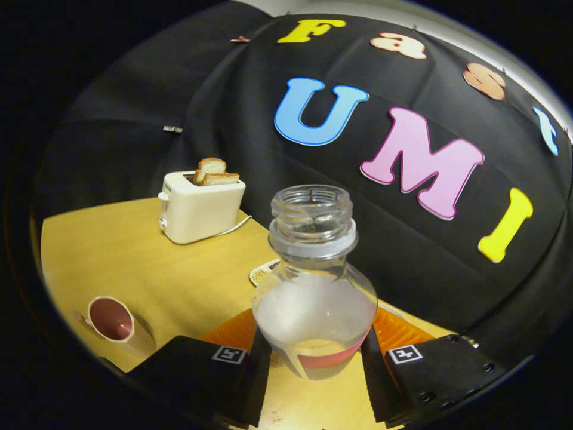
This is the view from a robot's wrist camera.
depth excess of the cream toaster near (199, 208) over the orange ribbed coaster near (396, 329)	13.5 in
depth excess of the point at (481, 269) over the point at (300, 285)	12.4 in
depth excess of the point at (433, 97) over the point at (295, 265)	12.5 in
depth excess of the point at (212, 248) over the point at (172, 329)	10.1 in
true distance the orange ribbed coaster near (396, 329) to the point at (433, 97)	29.6 in
real distance the point at (212, 248) to the cream toaster near (199, 208)	5.0 in
the point at (431, 139) depth value	17.2 in
Euclidean distance the point at (481, 269) to the point at (300, 285)	29.7 in
